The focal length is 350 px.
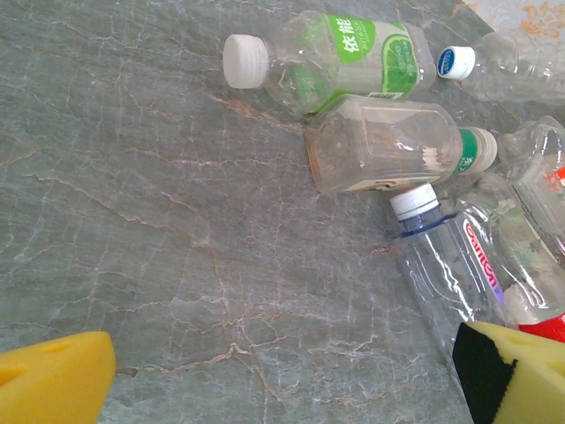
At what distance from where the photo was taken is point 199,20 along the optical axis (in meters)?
0.251

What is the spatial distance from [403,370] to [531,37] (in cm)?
33.8

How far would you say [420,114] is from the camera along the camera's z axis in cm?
24.2

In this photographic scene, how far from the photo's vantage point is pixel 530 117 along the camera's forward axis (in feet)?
1.387

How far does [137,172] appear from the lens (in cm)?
20.8

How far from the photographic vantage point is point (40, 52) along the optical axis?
0.200 meters

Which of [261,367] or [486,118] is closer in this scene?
[261,367]

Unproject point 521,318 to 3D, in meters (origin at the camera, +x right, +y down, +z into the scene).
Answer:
(0.196, 0.085, 0.278)

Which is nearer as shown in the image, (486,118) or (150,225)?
(150,225)

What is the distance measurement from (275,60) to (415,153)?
0.111 meters

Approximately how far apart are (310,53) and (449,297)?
0.191 meters

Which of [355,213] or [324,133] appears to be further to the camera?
[355,213]

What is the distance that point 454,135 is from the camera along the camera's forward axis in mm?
255

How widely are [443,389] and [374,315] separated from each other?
85 millimetres

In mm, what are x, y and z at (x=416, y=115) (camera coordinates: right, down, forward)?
(96, -68, 240)

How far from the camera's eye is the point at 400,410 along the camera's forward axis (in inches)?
9.75

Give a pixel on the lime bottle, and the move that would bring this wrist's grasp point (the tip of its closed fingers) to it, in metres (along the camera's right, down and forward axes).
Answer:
[353, 58], offset (0.049, -0.137, 0.136)

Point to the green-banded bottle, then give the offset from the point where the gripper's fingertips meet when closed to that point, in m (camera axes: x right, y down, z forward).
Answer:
[388,146], offset (0.070, -0.077, 0.128)

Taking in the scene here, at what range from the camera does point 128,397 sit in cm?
18.0
